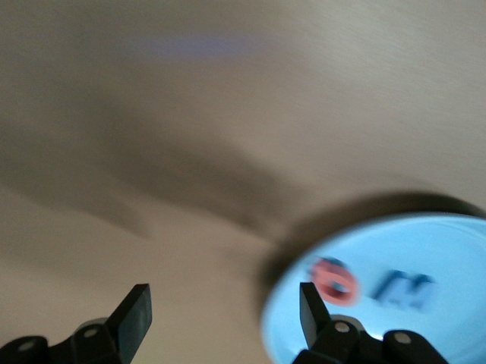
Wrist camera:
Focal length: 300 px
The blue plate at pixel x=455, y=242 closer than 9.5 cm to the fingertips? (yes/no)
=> No.
